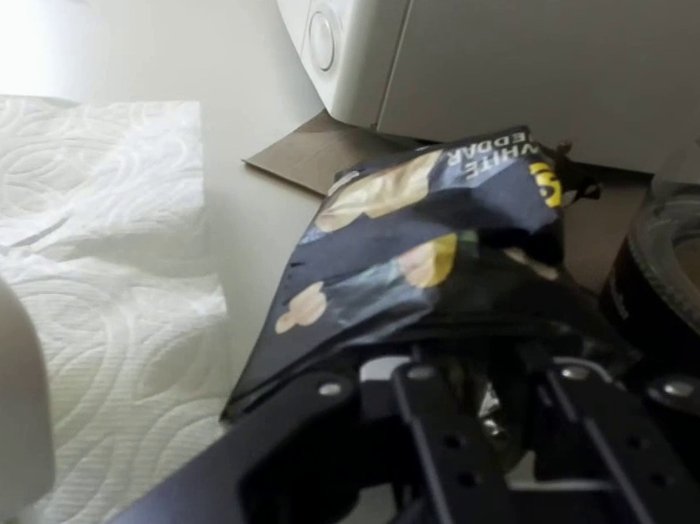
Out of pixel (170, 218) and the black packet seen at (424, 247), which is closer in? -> The black packet seen at (424, 247).
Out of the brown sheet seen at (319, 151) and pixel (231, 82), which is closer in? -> The brown sheet seen at (319, 151).
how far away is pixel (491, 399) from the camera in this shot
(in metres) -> About 0.147 metres.
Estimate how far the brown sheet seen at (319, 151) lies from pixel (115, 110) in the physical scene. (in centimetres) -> About 10.8 centimetres.
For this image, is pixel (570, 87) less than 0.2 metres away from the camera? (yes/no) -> No.
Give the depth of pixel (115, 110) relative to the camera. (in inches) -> About 11.6 inches.
